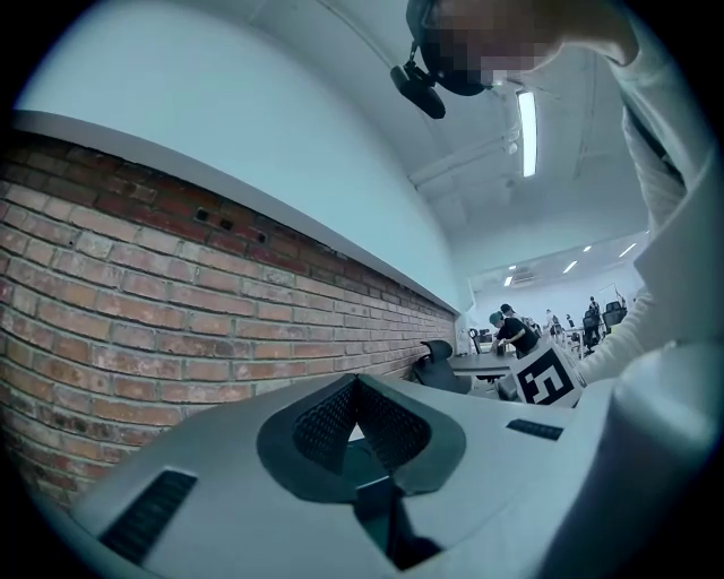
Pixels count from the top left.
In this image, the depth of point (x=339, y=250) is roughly 724 millimetres.
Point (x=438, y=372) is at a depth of 1103 millimetres.
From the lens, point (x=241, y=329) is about 414 millimetres away.
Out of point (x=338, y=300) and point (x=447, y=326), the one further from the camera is point (x=447, y=326).
